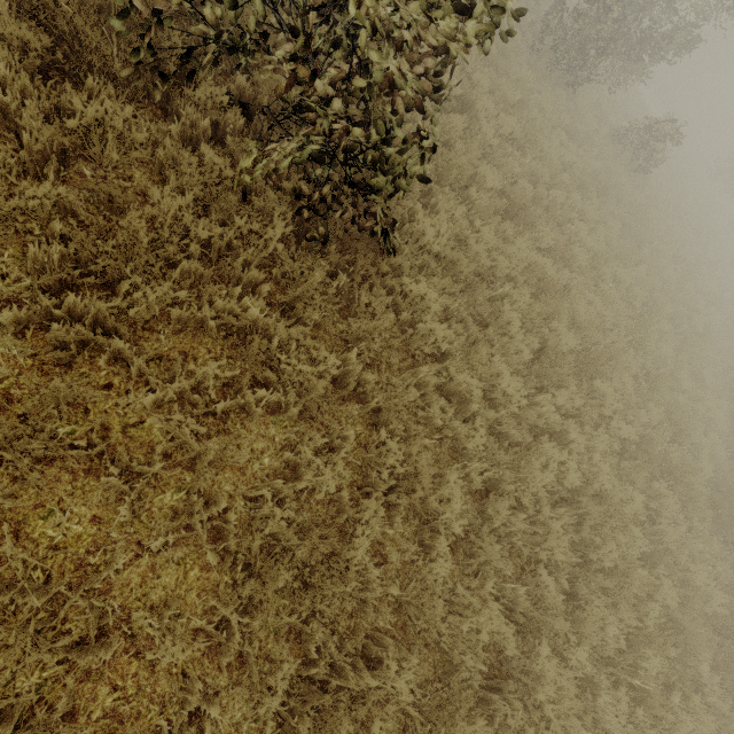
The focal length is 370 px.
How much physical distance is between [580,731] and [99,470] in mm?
5502

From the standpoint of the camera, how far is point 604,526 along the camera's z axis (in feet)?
17.6

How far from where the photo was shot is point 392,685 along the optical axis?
9.87 ft

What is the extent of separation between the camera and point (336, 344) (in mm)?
4375

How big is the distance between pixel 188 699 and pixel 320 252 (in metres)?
4.24

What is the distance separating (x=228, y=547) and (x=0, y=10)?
5.04 meters

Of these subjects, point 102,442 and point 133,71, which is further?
point 133,71

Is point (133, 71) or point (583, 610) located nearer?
point (133, 71)

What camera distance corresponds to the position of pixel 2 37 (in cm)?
310

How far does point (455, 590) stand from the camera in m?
4.02

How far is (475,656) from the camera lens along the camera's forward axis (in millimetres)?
3830

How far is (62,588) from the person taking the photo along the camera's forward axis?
7.36 feet

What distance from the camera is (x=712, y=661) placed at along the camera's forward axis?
253 inches

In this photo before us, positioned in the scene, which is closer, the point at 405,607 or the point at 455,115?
the point at 405,607

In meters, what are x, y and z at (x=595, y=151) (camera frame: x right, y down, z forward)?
(8.51, -8.00, 13.65)

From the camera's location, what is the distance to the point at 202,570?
2877mm

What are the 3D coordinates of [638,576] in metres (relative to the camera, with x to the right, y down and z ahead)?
(3.76, 2.90, 5.09)

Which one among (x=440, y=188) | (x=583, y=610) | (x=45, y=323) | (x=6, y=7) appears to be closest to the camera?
(x=45, y=323)

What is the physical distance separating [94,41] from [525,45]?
15.8 meters

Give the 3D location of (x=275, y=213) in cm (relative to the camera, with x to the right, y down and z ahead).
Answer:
(-93, -157, 376)

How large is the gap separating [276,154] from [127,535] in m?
3.06

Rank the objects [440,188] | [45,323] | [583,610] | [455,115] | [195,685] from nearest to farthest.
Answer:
[195,685]
[45,323]
[583,610]
[440,188]
[455,115]

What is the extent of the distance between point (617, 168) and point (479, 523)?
16.8 meters
